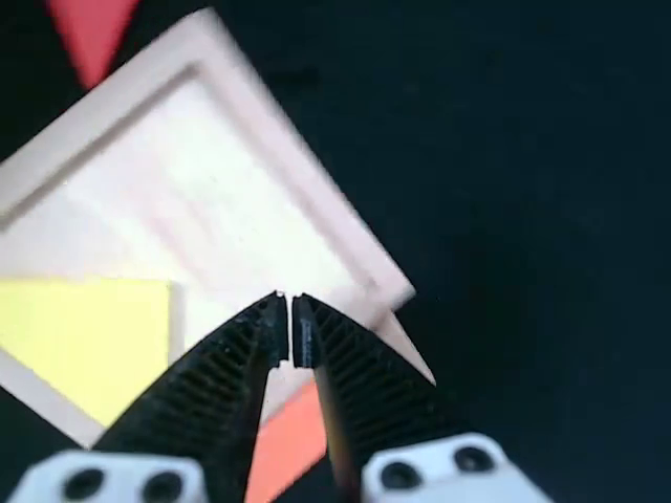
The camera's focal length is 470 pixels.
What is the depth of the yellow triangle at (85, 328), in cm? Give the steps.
Real size ≈ 4.5 cm
Endpoints: (85, 281), (85, 413)
Apparent size = 413 - 281 = 132 px
Distance = focal length × real size / apparent size = 470 × 4.5 / 132 = 16.0 cm
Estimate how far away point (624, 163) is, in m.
0.197
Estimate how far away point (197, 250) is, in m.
0.160
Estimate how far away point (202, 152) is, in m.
0.153
